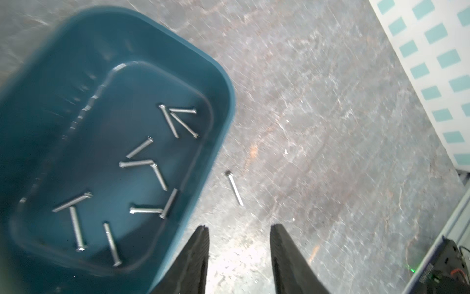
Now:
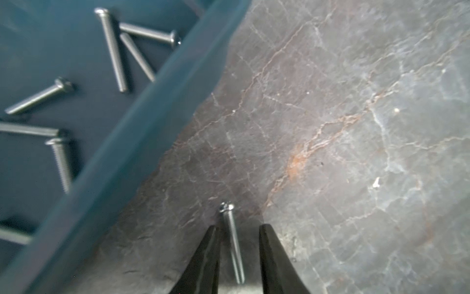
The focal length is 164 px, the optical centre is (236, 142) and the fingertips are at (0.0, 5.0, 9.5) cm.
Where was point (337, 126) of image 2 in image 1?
[266, 132]
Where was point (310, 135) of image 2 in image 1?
[256, 138]
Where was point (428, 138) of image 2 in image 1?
[301, 129]
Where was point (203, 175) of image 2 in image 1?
[216, 165]
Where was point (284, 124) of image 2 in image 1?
[245, 136]
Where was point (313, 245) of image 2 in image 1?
[267, 183]
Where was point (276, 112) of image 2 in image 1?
[241, 132]
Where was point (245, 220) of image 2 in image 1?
[237, 180]
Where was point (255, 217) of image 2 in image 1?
[241, 177]
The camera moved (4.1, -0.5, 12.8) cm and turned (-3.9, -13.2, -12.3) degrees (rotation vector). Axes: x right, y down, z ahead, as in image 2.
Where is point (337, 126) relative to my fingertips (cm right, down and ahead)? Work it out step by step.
Match in image 1: (266, 132)
Lens distortion: small
Corrected for the turn = (266, 132) rotated by (3.9, 13.2, 12.3) degrees = (310, 131)
Shift in x = 310 − 337 = -27 px
Pixels from centre = 310 − 236 = 74 px
Depth = (focal length × move right − pixels from centre × move ahead) / shift = (164 × 4.1 − 74 × 12.8) / (-27) = (672.4 − 947.2) / (-27) = -274.8 / (-27) = 10.2 cm
Right of the camera = (x − centre x) × depth / focal length = (337 − 236) × 10.2 / 164 = 6.3 cm
Down from the camera = (y − centre y) × depth / focal length = (126 − 142) × 10.2 / 164 = -1.0 cm
From the fingertips = (right, down, depth) − fingertips = (6.3, -1.0, 10.2) − (0.0, 5.0, 9.5) = (6.3, -6.0, 0.7) cm
Between the fingers? no
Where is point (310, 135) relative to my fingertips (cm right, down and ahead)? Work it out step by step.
Match in image 1: (256, 138)
Lens distortion: small
Corrected for the turn = (256, 138) rotated by (3.9, 13.2, 12.3) degrees = (298, 135)
Shift in x = 298 − 310 = -12 px
Pixels from centre = 298 − 236 = 62 px
Depth = (focal length × move right − pixels from centre × move ahead) / shift = (164 × 4.1 − 62 × 12.8) / (-12) = (672.4 − 793.6) / (-12) = -121.2 / (-12) = 10.1 cm
Right of the camera = (x − centre x) × depth / focal length = (310 − 236) × 10.1 / 164 = 4.6 cm
Down from the camera = (y − centre y) × depth / focal length = (135 − 142) × 10.1 / 164 = -0.4 cm
From the fingertips = (right, down, depth) − fingertips = (4.6, -0.4, 10.1) − (0.0, 5.0, 9.5) = (4.6, -5.4, 0.6) cm
Between the fingers? no
